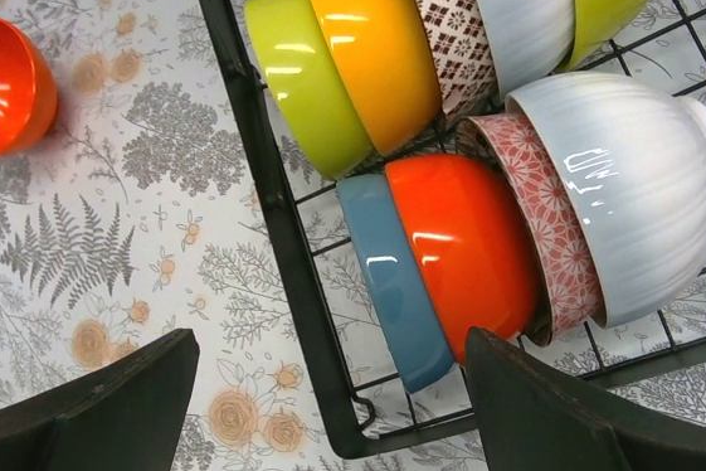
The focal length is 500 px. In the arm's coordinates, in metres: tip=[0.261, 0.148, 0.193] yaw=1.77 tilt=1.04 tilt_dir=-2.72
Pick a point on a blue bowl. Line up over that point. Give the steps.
Blue bowl: pixel (403, 302)
Spot straight below the gripper: (383, 340)
Gap right in the picture ≈ 0.009 m
Gap up in the picture ≈ 0.015 m
Picture right, in the arm's axes = (cos(yaw), sin(yaw)) = (cos(1.77), sin(1.77)) = (-0.198, 0.980)
Picture up, in the arm's axes = (-sin(yaw), cos(yaw)) = (-0.980, -0.198)
Move = gap right × picture right + gap up × picture up = 0.009 × (-0.198, 0.980) + 0.015 × (-0.980, -0.198) = (-0.016, 0.006) m
Goal = tip + move = (0.261, 0.148) + (-0.016, 0.006) = (0.245, 0.154) m
Length of the move = √((-0.016)² + 0.006²) = 0.017 m
Lined up before the move (within 0.02 m)? 0.017 < 0.02, so yes
